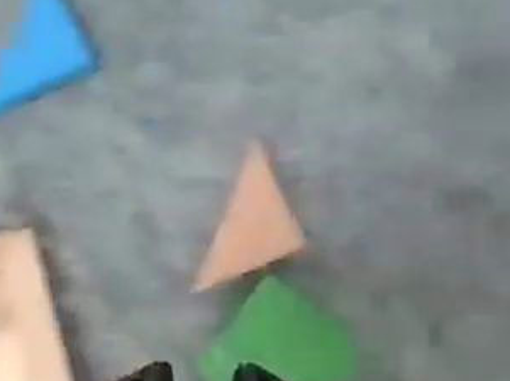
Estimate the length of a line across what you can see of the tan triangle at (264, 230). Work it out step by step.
Real span ≈ 2.6 cm
Opposite edges: (223, 214), (305, 247)
Apparent span = √((305 − 223)² + (247 − 214)²) = 88 px
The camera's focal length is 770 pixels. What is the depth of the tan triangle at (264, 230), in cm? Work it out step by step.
Distance = focal length × real span ÷ apparent span = 770 × 2.6 ÷ 88 = 22.8 cm
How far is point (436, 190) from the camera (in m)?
0.242
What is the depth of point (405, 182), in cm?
24.1
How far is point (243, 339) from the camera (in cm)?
22.0
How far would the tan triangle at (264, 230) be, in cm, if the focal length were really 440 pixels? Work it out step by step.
Distance = focal length × real span ÷ apparent span = 440 × 2.6 ÷ 88 = 13.0 cm
